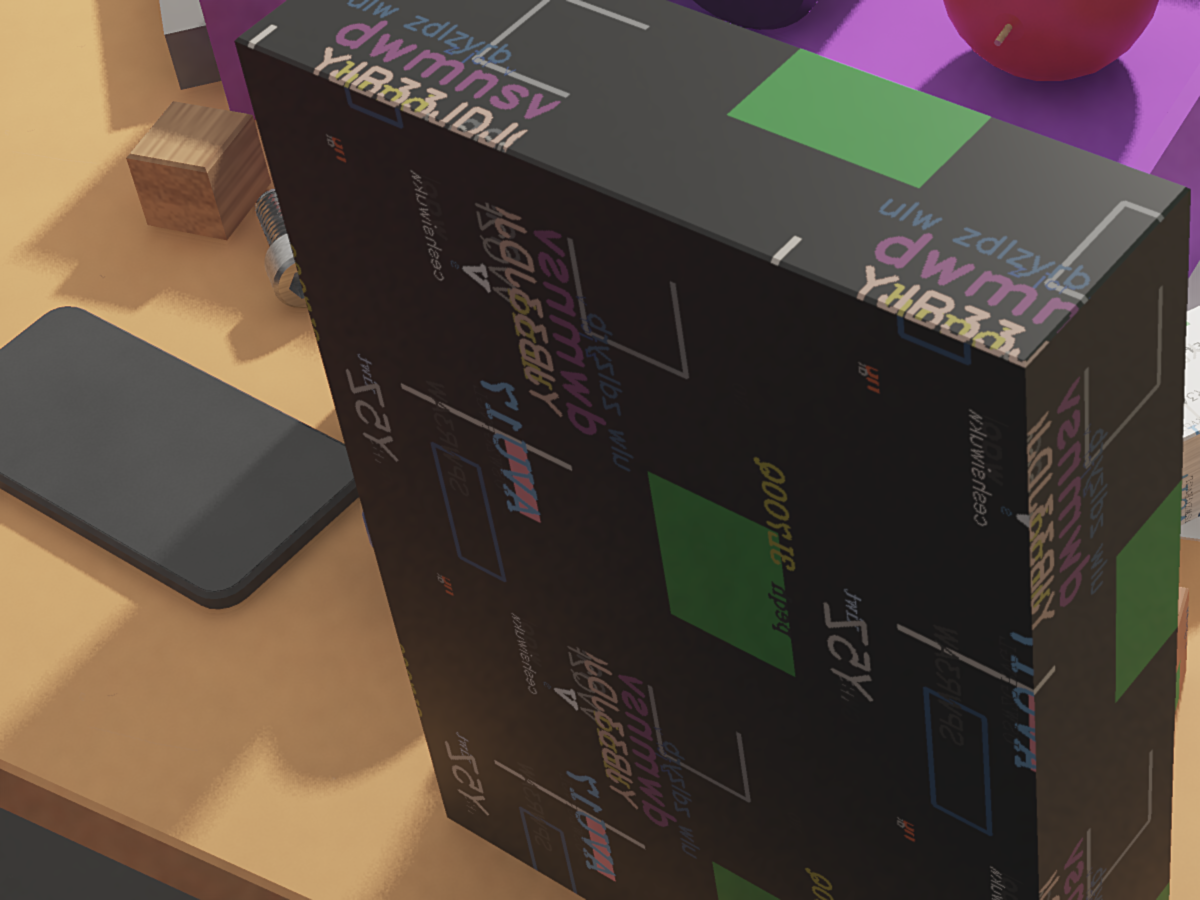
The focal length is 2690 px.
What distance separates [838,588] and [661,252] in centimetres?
8.8

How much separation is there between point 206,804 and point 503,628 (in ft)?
0.534

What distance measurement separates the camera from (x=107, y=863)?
5.403ft

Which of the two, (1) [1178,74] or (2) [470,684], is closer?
(2) [470,684]

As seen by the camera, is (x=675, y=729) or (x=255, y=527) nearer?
(x=675, y=729)

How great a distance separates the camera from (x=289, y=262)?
0.957 metres

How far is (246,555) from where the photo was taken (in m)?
0.876

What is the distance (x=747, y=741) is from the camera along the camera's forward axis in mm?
650

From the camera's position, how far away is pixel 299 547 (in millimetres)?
884

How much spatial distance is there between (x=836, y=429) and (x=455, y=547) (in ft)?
0.547

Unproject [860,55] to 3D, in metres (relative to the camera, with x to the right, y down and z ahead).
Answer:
(0.100, -0.151, 1.032)

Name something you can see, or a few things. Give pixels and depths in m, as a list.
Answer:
- cube (199, 170): 0.985 m

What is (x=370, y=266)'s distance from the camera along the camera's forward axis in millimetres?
625

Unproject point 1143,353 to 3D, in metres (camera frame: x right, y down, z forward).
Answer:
(0.108, -0.019, 0.536)

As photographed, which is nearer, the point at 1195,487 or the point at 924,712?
the point at 924,712

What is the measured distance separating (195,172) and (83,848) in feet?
2.542

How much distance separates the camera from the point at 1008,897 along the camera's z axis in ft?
2.023

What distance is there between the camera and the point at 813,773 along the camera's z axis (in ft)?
2.097
